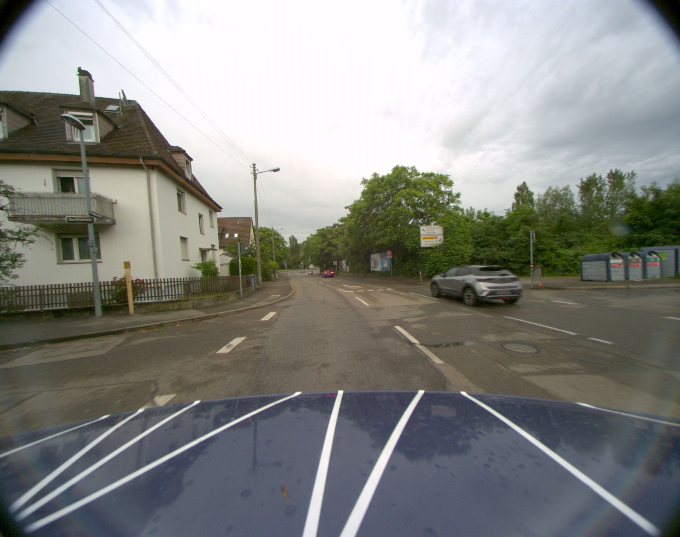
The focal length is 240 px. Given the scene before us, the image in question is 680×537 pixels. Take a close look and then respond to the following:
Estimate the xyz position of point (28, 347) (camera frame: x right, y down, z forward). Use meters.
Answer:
(-7.19, 1.76, 5.49)

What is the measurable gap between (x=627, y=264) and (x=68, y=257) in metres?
29.2

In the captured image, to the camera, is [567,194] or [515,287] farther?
[567,194]

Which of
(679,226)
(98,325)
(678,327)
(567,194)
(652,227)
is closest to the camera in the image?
(678,327)

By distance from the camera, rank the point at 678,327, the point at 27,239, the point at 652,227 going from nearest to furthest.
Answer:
the point at 678,327
the point at 27,239
the point at 652,227

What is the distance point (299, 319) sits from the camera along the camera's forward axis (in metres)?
8.12

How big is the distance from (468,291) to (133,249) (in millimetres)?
14892

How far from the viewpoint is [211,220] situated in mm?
20157

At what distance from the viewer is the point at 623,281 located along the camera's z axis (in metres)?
13.4

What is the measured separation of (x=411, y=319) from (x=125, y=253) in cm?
1323

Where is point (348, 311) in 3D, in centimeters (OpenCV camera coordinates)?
(27, 156, 930)

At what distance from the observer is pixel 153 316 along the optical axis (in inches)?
323

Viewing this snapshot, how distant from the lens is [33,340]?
598 centimetres

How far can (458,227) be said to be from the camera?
20.3m

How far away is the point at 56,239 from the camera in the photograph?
1079 centimetres

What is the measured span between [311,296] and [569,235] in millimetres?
23850

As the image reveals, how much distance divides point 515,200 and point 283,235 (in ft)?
176

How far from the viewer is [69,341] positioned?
5.95 meters

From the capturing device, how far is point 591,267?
1440 cm

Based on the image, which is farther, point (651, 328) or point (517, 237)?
point (517, 237)

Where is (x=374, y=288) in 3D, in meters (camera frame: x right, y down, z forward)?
(2.53, 1.30, 18.44)

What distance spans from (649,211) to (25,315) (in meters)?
34.7

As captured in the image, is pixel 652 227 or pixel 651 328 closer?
pixel 651 328
